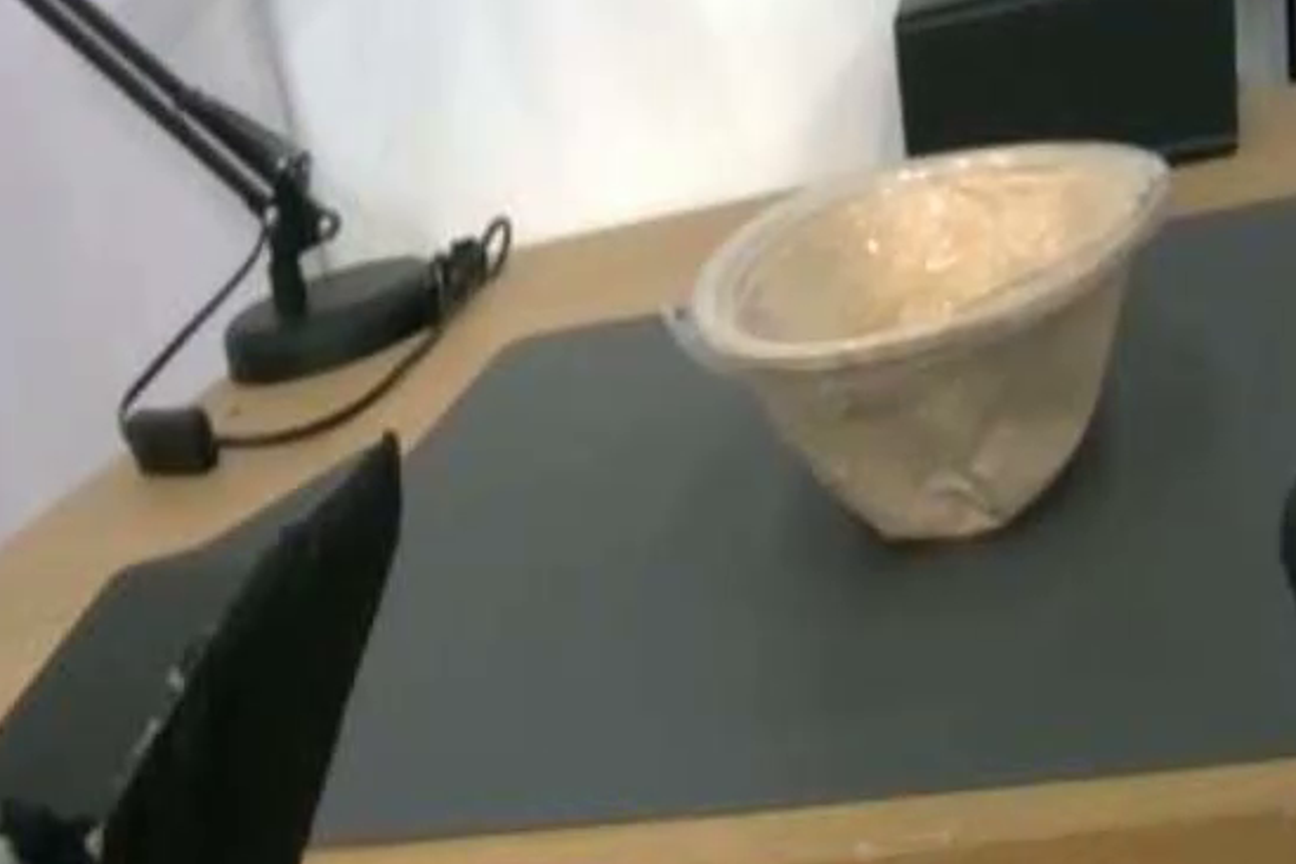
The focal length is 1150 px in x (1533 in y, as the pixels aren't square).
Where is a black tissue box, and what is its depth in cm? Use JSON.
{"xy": [1117, 50], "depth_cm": 66.9}
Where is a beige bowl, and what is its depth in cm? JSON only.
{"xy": [919, 393], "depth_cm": 31.8}
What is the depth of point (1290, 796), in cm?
25.9
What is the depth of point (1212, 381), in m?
0.425
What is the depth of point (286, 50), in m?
0.880
